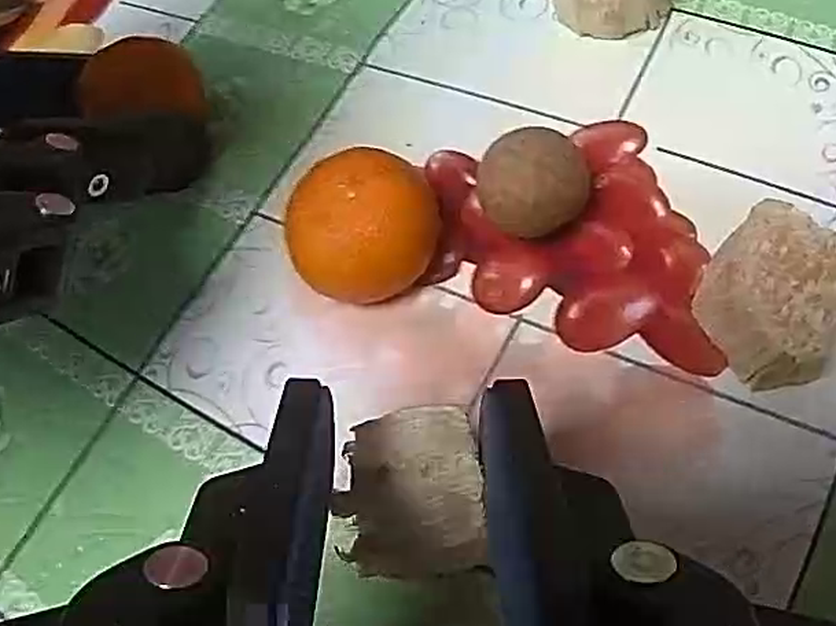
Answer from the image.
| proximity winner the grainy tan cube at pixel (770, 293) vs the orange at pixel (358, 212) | the grainy tan cube |
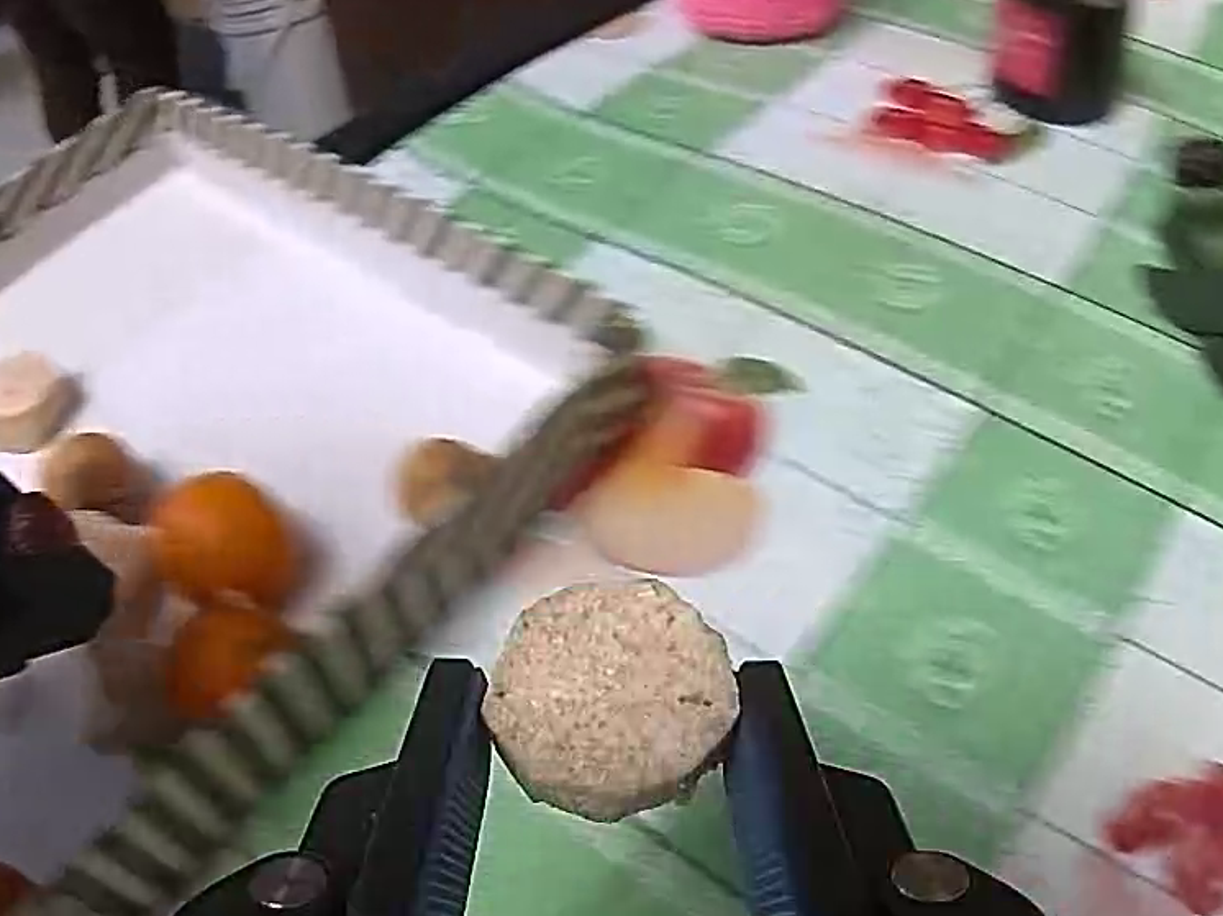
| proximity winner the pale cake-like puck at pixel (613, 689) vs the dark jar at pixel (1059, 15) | the pale cake-like puck |
